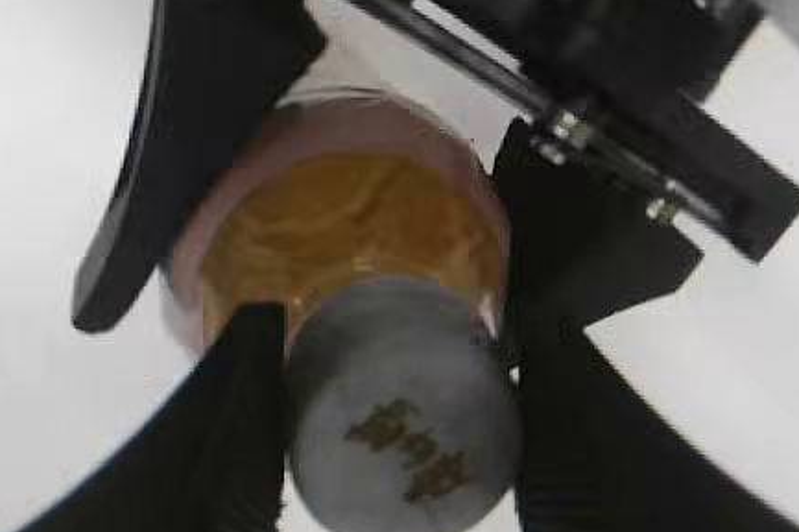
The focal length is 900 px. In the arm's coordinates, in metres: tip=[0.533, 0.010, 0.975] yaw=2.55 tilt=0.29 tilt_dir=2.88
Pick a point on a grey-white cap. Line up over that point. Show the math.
Grey-white cap: at (406, 429)
Spot straight below the gripper: (405, 383)
Error right in the picture ≈ -0.006 m
Error up in the picture ≈ 0.005 m (measured parallel to the ground, though from here the point appears below the landing spot)
Picture right, in the arm's axes = (cos(yaw), sin(yaw)) = (cos(2.55), sin(2.55)) = (-0.830, 0.558)
Picture up, in the arm's axes = (-sin(yaw), cos(yaw)) = (-0.558, -0.830)
Move = error right × picture right + error up × picture up = -0.006 × (-0.830, 0.558) + 0.005 × (-0.558, -0.830) = (0.002, -0.007) m
Goal = tip + move = (0.533, 0.010) + (0.002, -0.007) = (0.535, 0.003) m
Length of the move = √(0.002² + (-0.007)²) = 0.007 m
Lined up to begin with (within 0.02 m)? 0.007 < 0.02, so yes
